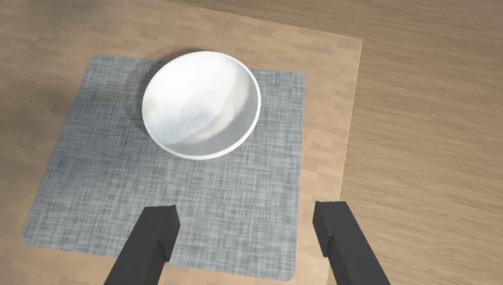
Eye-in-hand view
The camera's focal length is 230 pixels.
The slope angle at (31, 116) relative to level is 0°.
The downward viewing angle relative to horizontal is 72°.
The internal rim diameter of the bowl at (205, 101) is 13.2 cm.
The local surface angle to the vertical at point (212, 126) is 90°.
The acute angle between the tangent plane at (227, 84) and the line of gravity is 61°.
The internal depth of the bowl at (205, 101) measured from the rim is 3.4 cm.
